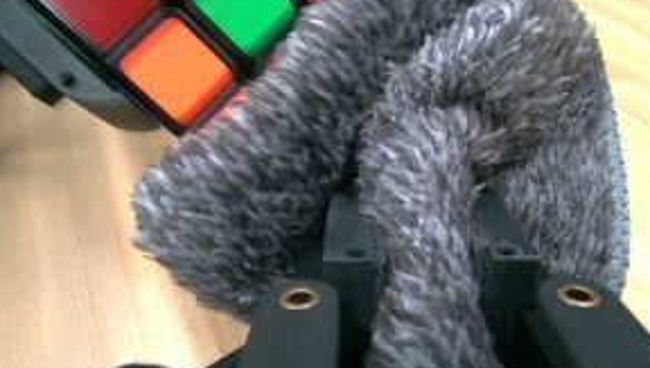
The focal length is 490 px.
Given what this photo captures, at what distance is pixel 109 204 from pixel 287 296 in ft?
0.72

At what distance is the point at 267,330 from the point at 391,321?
1.9 centimetres

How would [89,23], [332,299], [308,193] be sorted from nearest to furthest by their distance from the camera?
[332,299], [308,193], [89,23]

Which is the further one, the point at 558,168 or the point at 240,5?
the point at 240,5

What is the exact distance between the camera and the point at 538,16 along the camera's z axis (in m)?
0.09

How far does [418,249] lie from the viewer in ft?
0.25

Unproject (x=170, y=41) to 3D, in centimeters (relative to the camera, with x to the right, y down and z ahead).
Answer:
(-3.7, -3.4, 12.1)

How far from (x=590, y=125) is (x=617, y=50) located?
0.890 feet

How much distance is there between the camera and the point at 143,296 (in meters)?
0.22

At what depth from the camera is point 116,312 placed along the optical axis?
0.707 feet

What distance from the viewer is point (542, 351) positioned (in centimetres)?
6.5

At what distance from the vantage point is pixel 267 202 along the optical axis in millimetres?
88

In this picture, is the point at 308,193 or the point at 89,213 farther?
the point at 89,213

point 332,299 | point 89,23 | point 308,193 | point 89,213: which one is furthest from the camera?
point 89,213

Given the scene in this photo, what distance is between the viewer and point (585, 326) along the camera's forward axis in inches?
2.37

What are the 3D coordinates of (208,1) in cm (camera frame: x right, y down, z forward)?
(-2.8, -4.5, 12.4)

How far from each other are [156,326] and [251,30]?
0.14 meters

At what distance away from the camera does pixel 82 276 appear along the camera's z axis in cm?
23.1

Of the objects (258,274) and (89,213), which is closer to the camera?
(258,274)

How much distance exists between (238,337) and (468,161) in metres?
0.14

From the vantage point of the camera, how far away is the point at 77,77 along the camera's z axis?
0.11m

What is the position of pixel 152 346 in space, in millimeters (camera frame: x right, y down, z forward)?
(-68, 65, 202)

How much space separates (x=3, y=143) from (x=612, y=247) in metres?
0.33
